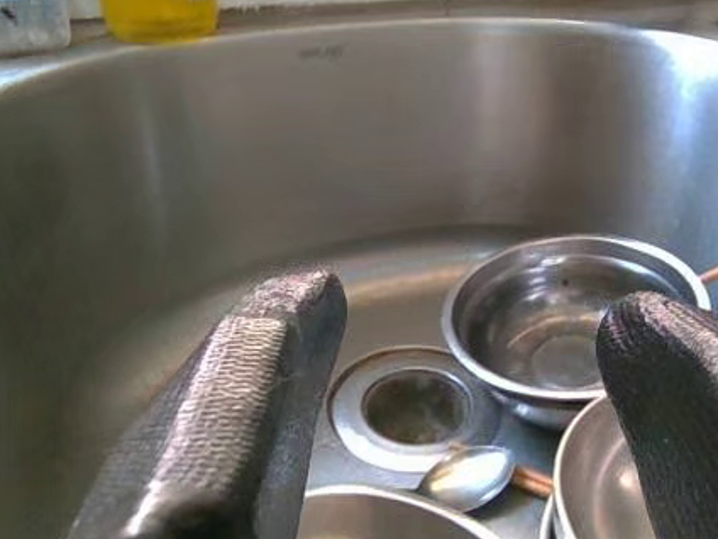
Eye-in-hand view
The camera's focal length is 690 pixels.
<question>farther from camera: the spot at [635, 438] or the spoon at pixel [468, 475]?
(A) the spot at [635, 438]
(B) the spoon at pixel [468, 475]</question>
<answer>(B)</answer>
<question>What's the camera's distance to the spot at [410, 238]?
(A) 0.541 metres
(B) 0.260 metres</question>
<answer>(A)</answer>
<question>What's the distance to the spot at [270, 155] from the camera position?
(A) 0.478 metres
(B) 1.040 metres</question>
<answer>(A)</answer>
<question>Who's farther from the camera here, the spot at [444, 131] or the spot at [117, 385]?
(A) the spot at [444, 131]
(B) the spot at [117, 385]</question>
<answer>(A)</answer>
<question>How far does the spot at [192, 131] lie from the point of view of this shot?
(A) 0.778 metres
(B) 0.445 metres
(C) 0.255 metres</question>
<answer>(B)</answer>
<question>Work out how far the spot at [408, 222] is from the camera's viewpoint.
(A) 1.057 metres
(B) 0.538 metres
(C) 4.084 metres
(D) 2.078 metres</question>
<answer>(B)</answer>
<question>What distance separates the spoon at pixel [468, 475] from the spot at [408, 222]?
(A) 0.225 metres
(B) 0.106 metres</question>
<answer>(A)</answer>
